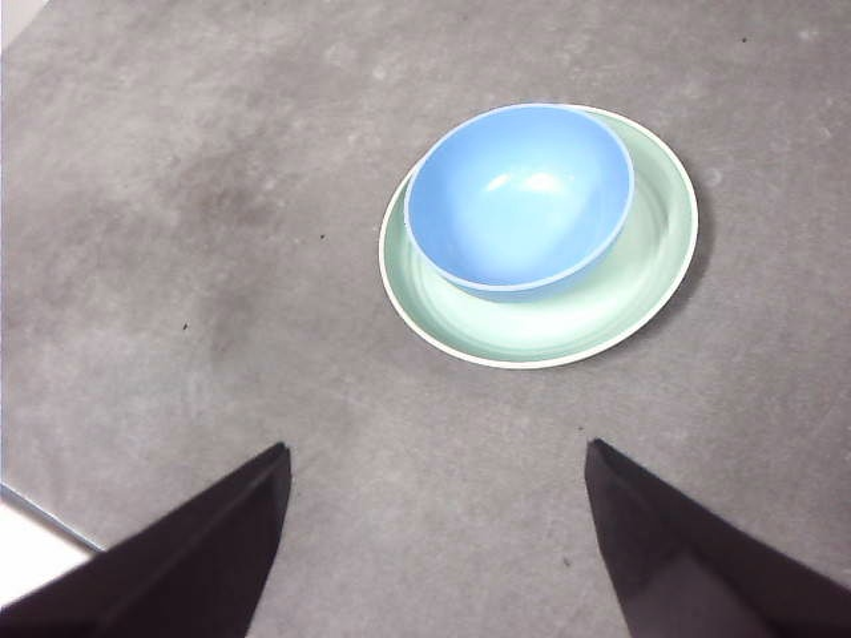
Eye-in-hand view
[request] To centre the plate @ (x=593, y=311) in the frame, would a right or left pan of the camera help?
[reply] right
[request] Of two statements, 'the plate @ (x=593, y=311) is left of the centre' and 'the plate @ (x=593, y=311) is right of the centre', which is false, the first or the second?
[reply] the first
